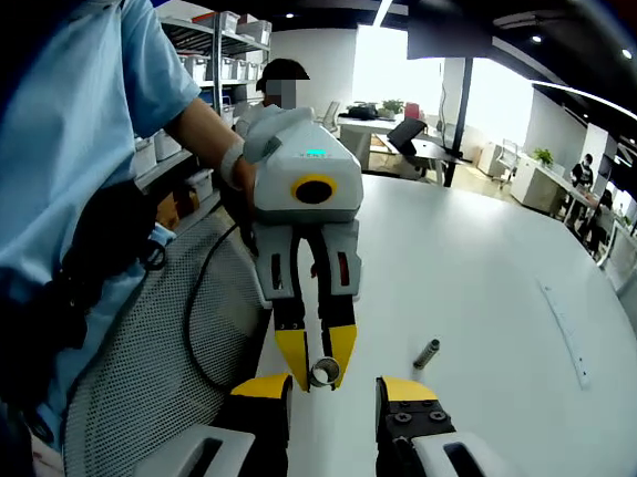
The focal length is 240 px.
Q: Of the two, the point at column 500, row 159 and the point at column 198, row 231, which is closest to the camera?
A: the point at column 198, row 231
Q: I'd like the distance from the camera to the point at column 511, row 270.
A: about 39.8 cm
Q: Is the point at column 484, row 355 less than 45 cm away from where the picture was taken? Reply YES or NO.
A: YES
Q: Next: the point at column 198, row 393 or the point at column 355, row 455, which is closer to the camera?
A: the point at column 355, row 455
